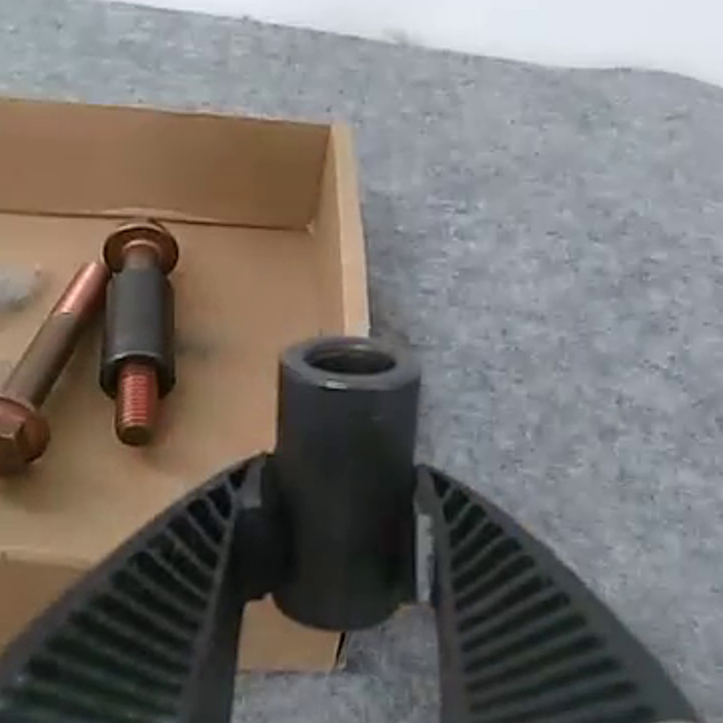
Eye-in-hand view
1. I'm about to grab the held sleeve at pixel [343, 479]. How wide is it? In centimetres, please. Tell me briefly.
The span of the held sleeve at pixel [343, 479] from edge to edge is 1.8 cm.
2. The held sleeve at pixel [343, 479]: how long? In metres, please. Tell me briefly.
From one end to the other, the held sleeve at pixel [343, 479] is roughly 0.039 m.
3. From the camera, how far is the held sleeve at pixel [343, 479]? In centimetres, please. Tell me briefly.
The distance between the lens and the held sleeve at pixel [343, 479] is 11.5 cm.
